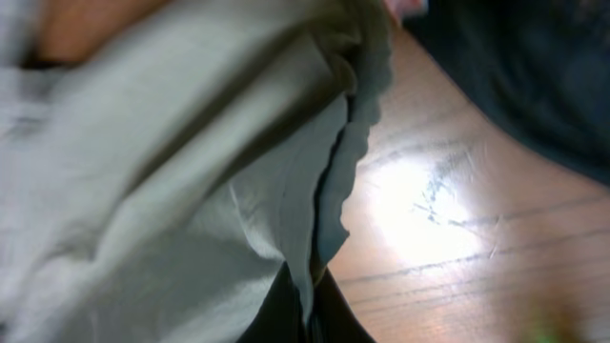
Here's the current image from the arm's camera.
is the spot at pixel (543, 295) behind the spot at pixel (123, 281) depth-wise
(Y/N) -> N.
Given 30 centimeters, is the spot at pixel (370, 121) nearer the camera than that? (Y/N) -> Y.
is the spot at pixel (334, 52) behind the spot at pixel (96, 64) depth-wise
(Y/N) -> N.
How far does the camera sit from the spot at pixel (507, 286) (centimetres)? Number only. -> 18.5
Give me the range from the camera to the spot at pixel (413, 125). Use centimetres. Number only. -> 16.2
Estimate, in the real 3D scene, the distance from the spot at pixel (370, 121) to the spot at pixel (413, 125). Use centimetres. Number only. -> 2.2
